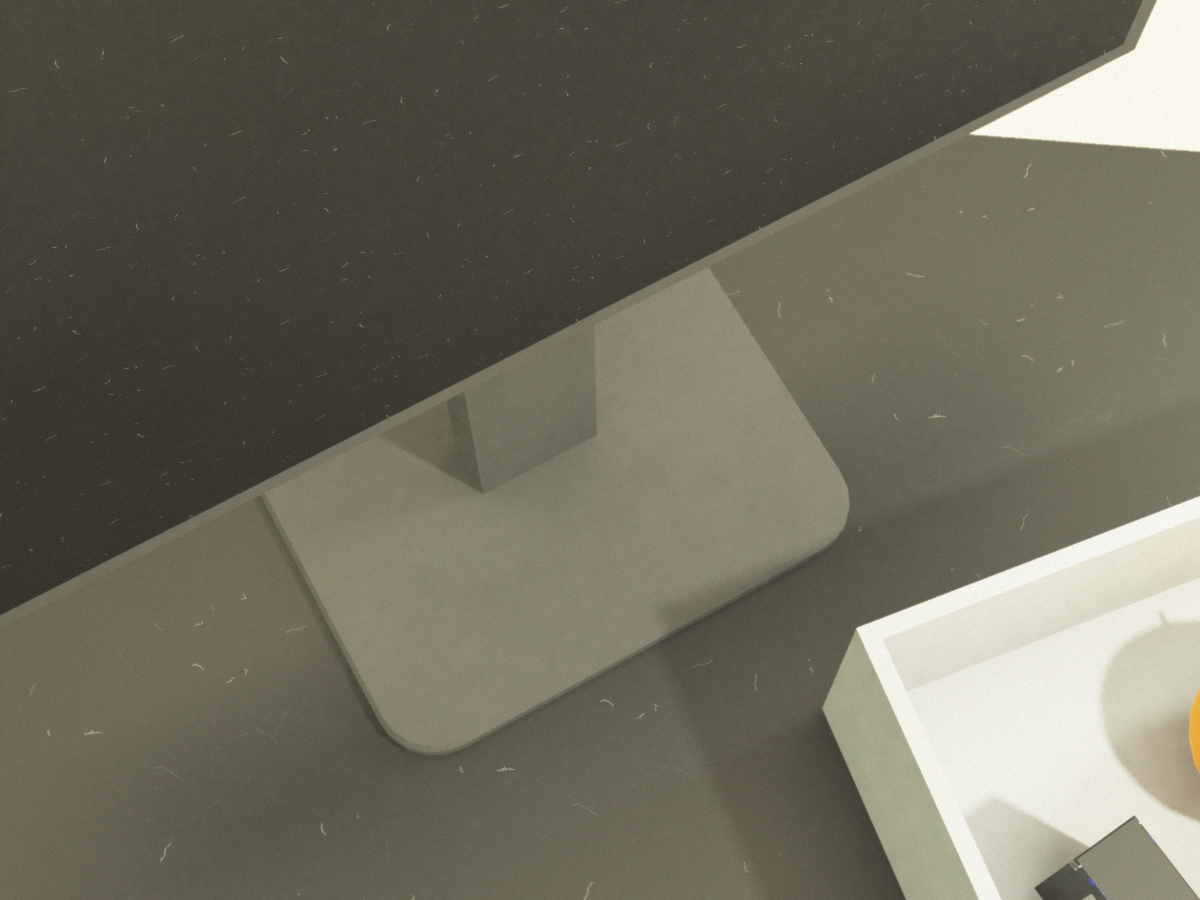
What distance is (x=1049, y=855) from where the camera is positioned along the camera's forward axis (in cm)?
76.4

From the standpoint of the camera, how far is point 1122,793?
772mm

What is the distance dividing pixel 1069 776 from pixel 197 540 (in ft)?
1.229

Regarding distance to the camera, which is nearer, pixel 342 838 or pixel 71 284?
pixel 71 284

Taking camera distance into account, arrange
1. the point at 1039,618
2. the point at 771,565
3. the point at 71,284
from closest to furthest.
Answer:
the point at 71,284, the point at 1039,618, the point at 771,565

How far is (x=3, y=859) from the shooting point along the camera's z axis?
30.28 inches

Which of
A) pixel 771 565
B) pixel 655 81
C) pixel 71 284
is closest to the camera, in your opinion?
pixel 71 284

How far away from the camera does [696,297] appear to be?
845mm

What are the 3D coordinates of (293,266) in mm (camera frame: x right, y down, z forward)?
(-87, -52, 544)

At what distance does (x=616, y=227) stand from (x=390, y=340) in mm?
83

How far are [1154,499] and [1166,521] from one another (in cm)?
13.4

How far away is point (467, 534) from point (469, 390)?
0.112 metres

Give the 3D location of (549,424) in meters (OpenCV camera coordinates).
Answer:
(-0.021, -0.010, 0.783)

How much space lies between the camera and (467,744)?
779 millimetres

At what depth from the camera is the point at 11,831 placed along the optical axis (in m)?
0.773

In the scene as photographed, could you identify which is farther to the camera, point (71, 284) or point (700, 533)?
point (700, 533)

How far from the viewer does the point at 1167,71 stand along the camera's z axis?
5.664 feet

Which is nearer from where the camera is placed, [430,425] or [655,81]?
[655,81]

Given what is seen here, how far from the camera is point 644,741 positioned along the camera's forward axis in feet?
2.574

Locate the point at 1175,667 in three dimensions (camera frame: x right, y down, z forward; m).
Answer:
(0.237, 0.090, 0.791)

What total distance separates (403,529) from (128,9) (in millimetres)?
416

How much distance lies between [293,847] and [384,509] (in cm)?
14.4

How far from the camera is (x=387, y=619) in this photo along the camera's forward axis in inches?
31.24
